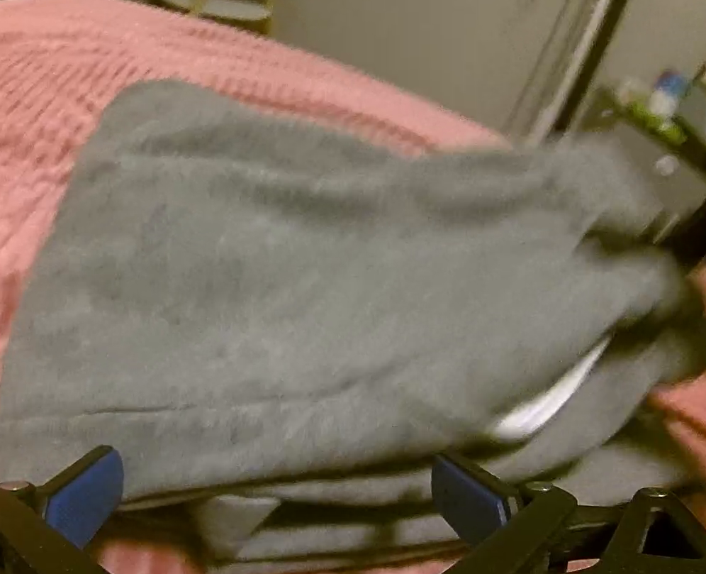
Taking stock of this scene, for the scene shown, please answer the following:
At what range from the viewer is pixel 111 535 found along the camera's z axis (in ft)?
0.470

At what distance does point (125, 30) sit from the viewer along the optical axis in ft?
1.634

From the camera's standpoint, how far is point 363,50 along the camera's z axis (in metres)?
1.895

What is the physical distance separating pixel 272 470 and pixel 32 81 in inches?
15.64

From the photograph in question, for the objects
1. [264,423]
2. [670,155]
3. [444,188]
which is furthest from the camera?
[670,155]

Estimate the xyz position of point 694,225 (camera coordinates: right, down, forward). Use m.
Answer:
(0.162, -0.032, 0.209)

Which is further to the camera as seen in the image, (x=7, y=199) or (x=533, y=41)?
(x=533, y=41)

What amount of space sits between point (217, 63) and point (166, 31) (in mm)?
104

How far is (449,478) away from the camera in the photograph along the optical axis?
12.0cm

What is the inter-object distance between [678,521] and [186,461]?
121 millimetres

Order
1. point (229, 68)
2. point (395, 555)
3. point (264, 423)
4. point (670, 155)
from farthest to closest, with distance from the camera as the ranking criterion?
point (670, 155)
point (229, 68)
point (395, 555)
point (264, 423)

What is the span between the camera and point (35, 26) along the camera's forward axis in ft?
1.458

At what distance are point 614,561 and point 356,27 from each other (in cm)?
206.3

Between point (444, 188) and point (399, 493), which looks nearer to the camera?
point (399, 493)

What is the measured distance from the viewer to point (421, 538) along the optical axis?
169mm

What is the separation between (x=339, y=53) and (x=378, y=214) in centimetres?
190.3

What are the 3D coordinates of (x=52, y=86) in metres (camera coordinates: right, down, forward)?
(-0.239, -0.172, 0.361)

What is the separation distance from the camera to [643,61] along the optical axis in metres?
1.550

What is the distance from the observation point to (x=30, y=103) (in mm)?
329

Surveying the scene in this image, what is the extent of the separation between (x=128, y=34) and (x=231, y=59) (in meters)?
0.119

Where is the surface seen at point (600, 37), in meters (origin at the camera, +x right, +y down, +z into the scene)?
(0.809, -0.794, 1.411)

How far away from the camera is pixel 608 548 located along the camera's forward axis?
0.226 feet

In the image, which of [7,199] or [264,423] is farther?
[7,199]
